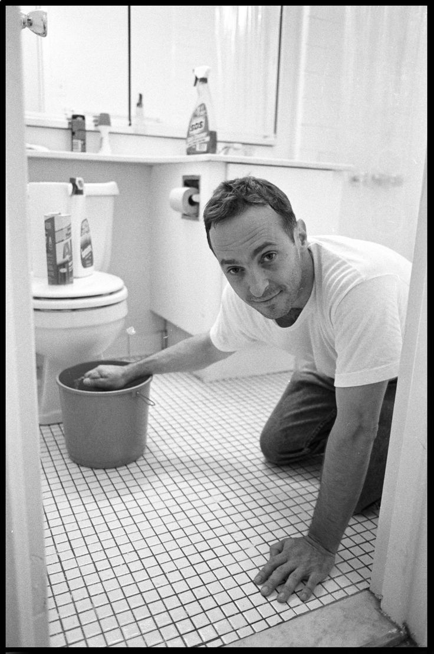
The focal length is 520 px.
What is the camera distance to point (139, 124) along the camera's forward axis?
2.02 meters

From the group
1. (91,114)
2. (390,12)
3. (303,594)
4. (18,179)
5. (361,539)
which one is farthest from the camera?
(91,114)

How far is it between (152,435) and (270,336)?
0.57m

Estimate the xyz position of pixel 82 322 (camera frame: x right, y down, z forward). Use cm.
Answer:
(-37, -1, 143)

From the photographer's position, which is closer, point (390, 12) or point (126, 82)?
point (390, 12)

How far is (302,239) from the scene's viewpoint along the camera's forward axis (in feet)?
3.33

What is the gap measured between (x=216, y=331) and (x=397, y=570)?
624 millimetres

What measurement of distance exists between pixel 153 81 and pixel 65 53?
33cm

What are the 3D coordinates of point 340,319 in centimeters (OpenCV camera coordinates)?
(23, -1, 95)

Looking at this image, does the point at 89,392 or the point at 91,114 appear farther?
the point at 91,114

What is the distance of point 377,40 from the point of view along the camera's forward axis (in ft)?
5.13

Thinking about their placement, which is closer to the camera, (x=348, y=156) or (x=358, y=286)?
(x=358, y=286)

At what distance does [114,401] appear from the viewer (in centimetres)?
125

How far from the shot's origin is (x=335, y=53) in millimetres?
1854

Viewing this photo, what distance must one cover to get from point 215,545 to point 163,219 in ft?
4.29

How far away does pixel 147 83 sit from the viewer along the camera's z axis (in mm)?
2000

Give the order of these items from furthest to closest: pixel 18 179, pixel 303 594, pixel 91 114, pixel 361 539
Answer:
pixel 91 114 → pixel 361 539 → pixel 303 594 → pixel 18 179

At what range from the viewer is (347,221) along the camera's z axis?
1766 mm

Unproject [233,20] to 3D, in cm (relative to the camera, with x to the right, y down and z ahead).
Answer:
(6, -122, 205)

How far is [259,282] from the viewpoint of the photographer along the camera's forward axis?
936 mm

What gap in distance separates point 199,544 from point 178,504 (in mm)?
155

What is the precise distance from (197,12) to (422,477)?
1.94 meters

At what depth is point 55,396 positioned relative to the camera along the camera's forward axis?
1.59m
